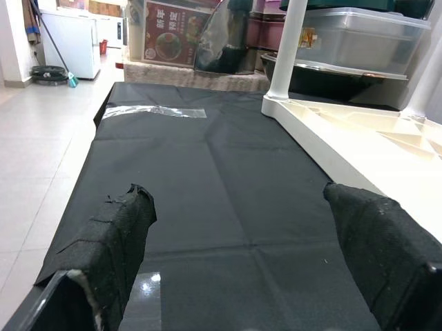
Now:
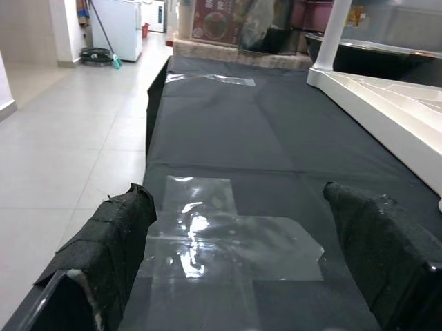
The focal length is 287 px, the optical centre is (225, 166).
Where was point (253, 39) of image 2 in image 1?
[208, 59]
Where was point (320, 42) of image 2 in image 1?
[274, 65]
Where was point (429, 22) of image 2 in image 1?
[376, 44]
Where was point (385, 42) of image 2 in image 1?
[337, 63]
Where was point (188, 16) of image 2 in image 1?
[139, 36]
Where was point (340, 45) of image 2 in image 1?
[295, 67]
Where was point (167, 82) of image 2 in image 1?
[104, 118]
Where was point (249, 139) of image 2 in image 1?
[190, 196]
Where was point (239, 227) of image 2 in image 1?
out of view
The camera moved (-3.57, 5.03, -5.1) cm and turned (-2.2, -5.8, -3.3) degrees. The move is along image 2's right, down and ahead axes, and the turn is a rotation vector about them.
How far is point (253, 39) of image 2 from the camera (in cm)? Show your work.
In image 1: (208, 59)
Lens distortion: small
With the camera's turn undone = (208, 59) rotated by (2.2, 5.8, 3.3) degrees = (244, 46)
Parallax in x = 244 − 253 = -9 px, too small to triangulate
Depth ≈ 105.8 cm
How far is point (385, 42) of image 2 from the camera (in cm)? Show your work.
In image 1: (337, 63)
Lens distortion: small
With the camera's turn undone = (337, 63) rotated by (2.2, 5.8, 3.3) degrees = (381, 53)
Parallax in y = 53 − 42 = 11 px
Pixels from centre = 53 − 166 = -113 px
Depth = (focal length × move down − pixels from centre × move ahead) ÷ parallax = (287 × 5.03 − (-113) × (-5.1)) ÷ 11 = (1443.61 − 576.3) ÷ 11 = 867.31 ÷ 11 = 78.8 cm
